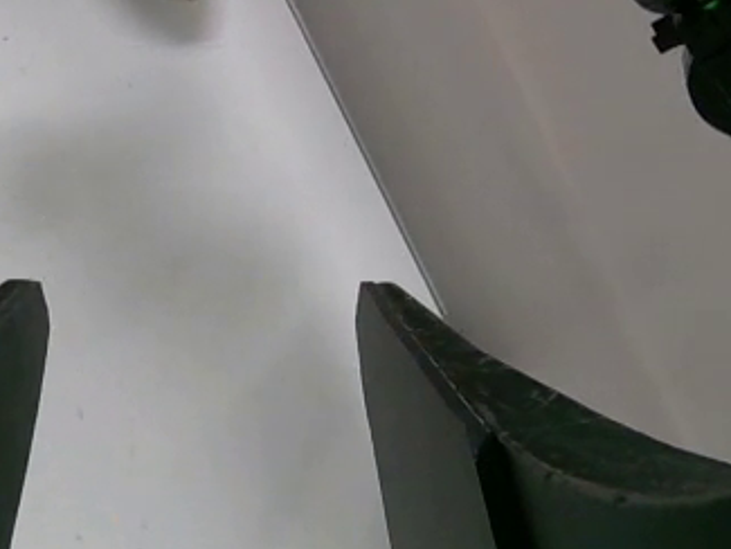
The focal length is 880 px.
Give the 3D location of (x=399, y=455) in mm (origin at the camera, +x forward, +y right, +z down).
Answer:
(117, 4, 23)

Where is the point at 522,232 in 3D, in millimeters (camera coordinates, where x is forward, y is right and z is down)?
(826, 140, -39)

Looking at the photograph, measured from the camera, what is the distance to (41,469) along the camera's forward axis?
0.342m

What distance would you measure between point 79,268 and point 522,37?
494mm

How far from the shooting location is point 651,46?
0.736 meters

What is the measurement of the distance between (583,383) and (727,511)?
837 mm

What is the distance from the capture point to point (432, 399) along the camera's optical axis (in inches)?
3.83

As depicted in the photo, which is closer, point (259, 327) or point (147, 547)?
point (147, 547)

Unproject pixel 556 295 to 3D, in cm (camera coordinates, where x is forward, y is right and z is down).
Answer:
(83.8, 17.1, 1.8)

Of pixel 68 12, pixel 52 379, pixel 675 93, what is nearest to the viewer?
pixel 52 379

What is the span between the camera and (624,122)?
0.764m

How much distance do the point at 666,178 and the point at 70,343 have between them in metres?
0.556

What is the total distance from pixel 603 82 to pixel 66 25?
1.546ft

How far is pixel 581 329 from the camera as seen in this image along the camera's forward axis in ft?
2.761

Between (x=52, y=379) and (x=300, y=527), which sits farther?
(x=300, y=527)

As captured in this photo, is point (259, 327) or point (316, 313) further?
point (316, 313)

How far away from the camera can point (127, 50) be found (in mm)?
495

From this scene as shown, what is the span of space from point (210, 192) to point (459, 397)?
0.446 meters

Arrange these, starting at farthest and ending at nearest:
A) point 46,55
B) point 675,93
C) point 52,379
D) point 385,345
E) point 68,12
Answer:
1. point 675,93
2. point 68,12
3. point 46,55
4. point 52,379
5. point 385,345

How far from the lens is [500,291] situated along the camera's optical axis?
853mm

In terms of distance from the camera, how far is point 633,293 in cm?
81.5

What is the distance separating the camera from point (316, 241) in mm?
627

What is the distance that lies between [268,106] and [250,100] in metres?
0.025
